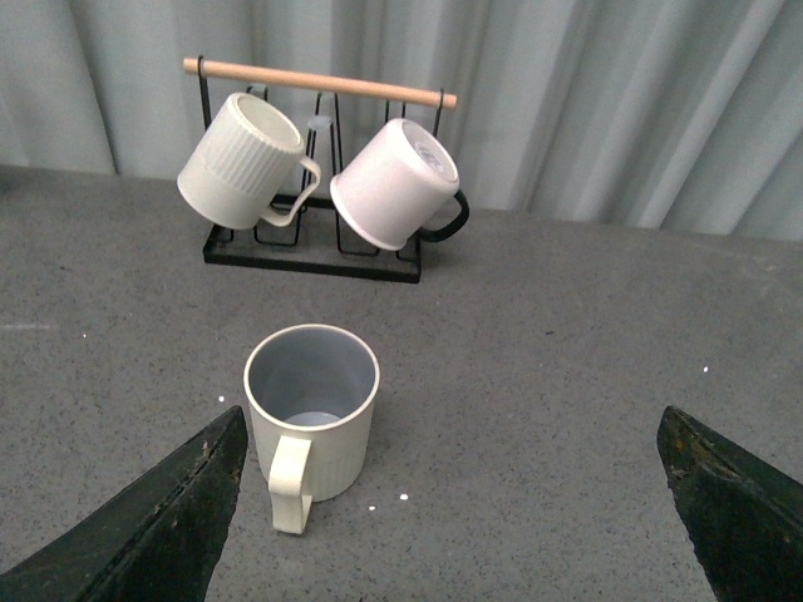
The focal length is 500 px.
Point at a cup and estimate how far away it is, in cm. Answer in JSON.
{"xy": [310, 379], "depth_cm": 36.5}
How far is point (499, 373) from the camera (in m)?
0.454
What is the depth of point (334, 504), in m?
0.340
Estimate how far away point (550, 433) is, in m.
0.411
